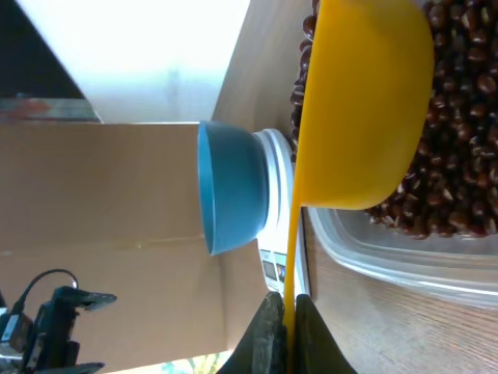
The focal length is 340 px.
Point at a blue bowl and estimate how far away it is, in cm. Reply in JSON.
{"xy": [231, 157], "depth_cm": 36.6}
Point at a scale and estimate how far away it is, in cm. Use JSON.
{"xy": [273, 235], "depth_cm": 43.0}
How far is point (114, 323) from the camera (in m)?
1.07
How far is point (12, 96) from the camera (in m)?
1.15
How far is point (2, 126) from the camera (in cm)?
105.8
